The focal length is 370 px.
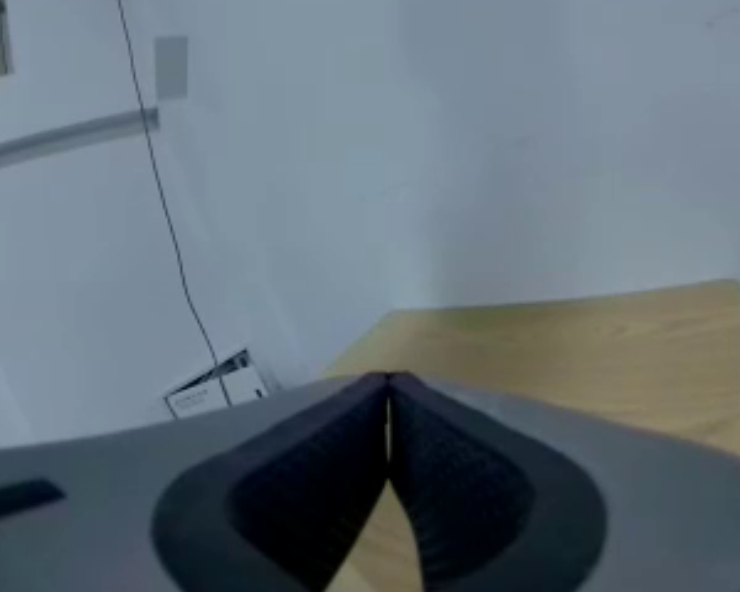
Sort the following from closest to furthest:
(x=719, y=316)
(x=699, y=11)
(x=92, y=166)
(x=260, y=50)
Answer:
(x=699, y=11) < (x=719, y=316) < (x=260, y=50) < (x=92, y=166)

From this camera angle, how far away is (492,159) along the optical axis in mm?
478

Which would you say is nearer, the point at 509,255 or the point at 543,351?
the point at 543,351

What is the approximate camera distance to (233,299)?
1.176 m

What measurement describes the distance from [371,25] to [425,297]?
49.4 centimetres

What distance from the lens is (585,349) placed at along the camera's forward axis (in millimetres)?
407

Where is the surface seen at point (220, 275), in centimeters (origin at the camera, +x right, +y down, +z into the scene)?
(-47.2, -5.3, 115.0)

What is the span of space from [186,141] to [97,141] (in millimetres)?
272

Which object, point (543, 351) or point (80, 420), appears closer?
point (543, 351)

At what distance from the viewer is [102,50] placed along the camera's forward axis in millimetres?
815

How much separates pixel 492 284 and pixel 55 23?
1367mm

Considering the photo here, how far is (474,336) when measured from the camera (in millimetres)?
560

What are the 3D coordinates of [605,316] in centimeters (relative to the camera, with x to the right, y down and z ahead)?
(29.9, 4.0, 43.8)

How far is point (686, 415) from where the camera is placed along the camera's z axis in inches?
10.25

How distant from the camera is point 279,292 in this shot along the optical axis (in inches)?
43.49

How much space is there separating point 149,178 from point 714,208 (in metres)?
1.281

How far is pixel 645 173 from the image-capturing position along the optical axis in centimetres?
35.7

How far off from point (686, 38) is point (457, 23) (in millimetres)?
287

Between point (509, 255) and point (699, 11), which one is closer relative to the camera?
point (699, 11)

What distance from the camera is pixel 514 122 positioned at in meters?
0.428

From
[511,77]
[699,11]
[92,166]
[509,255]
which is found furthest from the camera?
[92,166]

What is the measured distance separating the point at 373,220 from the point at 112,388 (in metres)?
0.872

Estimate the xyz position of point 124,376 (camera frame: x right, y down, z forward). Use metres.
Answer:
(-0.681, 0.255, 0.977)
